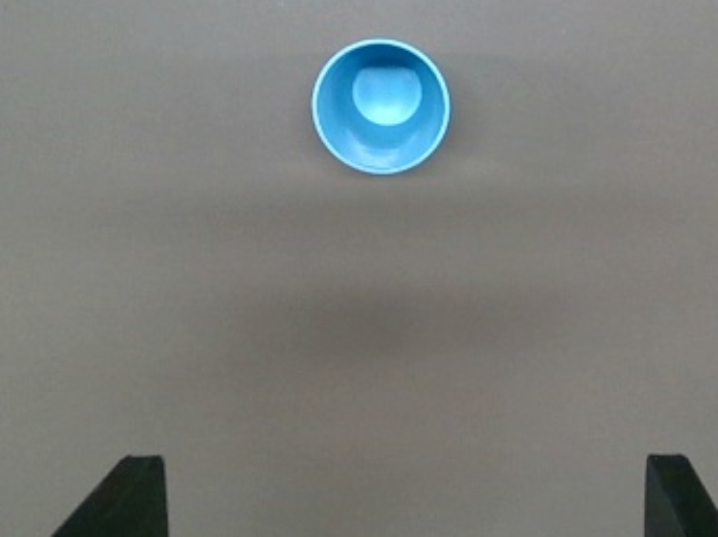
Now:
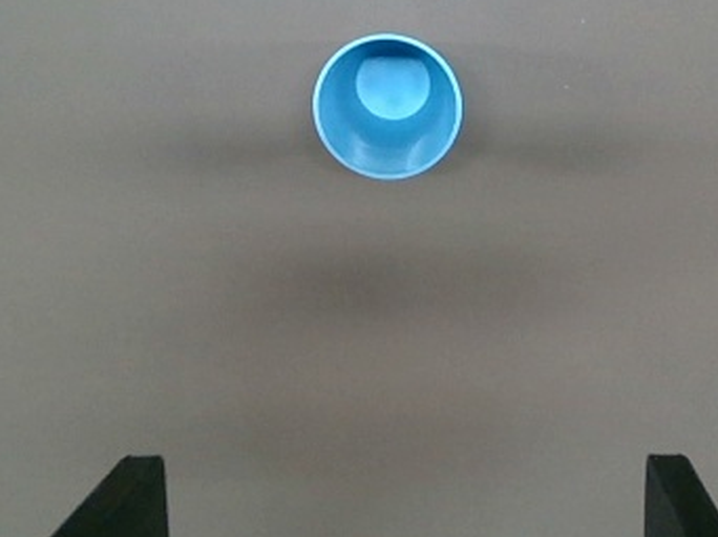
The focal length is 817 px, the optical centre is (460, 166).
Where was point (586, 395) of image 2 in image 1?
[576, 390]
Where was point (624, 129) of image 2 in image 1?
[605, 131]
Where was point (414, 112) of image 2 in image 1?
[406, 117]
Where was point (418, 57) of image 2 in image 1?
[411, 65]
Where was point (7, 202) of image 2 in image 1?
[23, 207]
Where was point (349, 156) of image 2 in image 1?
[345, 152]
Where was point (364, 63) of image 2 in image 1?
[360, 72]
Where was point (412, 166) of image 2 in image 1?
[404, 162]
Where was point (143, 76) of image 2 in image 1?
[153, 87]
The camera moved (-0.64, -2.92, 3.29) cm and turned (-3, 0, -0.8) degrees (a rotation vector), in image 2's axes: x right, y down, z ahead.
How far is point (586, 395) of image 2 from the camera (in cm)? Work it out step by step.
Same point in image 1: (576, 390)
Lens distortion: small
Without the rotation = (576, 390) rotated by (3, 0, 0.8) degrees = (572, 346)
Shift in y = 346 - 395 = -49 px
Pixels from centre = 346 - 166 = 180 px
Depth = (focal length * move down - pixels from centre * move ahead) / shift = (817 * (-2.92) - 180 * 3.29) / (-49) = (-2385.64 - 592.2) / (-49) = -2977.84 / (-49) = 60.8 cm
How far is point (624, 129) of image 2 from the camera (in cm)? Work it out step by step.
Same point in image 1: (605, 131)
Lens distortion: small
Without the rotation = (605, 131) rotated by (3, 0, 0.8) degrees = (606, 90)
Shift in y = 90 - 129 = -39 px
Pixels from centre = 90 - 166 = -76 px
Depth = (focal length * move down - pixels from centre * move ahead) / shift = (817 * (-2.92) - (-76) * 3.29) / (-39) = (-2385.64 - (-250.04)) / (-39) = -2135.6 / (-39) = 54.8 cm
